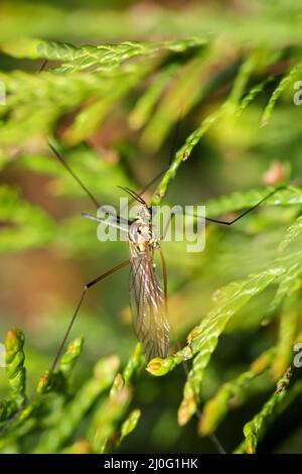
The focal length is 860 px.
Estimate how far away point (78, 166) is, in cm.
10.0
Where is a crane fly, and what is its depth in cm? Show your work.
Pixel: (141, 269)
Opposite edges: (147, 358), (169, 162)
Size in the image = √((169 - 147)² + (358 - 162)²) = 197 px
Real size ≈ 2.1 cm
Depth = focal length · real size / size in the image = 860 · 2.1 / 197 = 9.2 cm
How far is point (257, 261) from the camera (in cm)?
9.0
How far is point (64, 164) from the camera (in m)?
0.100
